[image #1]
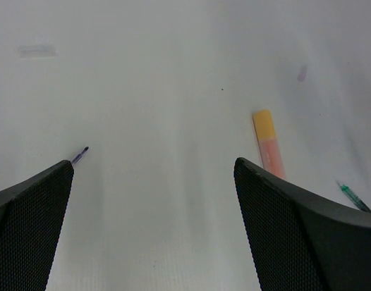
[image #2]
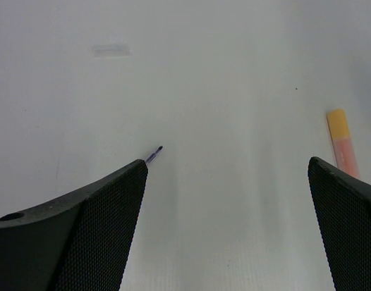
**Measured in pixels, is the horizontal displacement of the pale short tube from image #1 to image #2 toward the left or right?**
right

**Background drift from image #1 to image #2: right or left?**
right

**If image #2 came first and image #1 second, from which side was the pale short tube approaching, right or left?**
right

